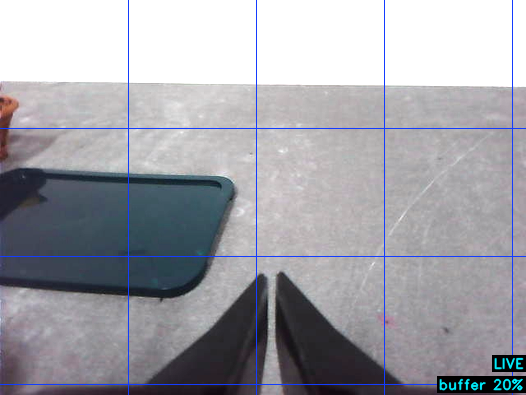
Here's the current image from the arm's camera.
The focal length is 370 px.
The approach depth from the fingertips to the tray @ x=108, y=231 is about 195 mm.
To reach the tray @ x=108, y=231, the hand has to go left.
